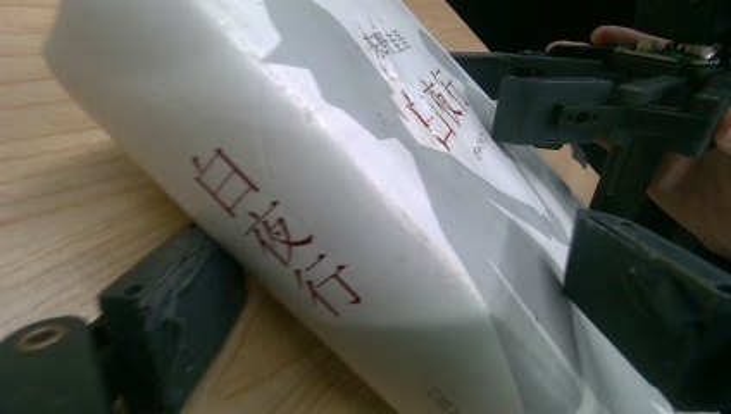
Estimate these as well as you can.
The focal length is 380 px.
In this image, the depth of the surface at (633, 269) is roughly 7.1 cm.
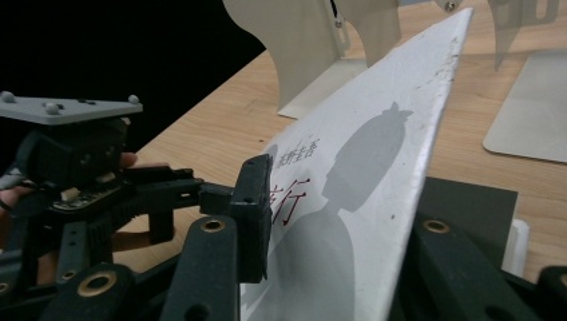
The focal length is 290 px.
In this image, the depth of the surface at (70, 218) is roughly 16.0 cm.
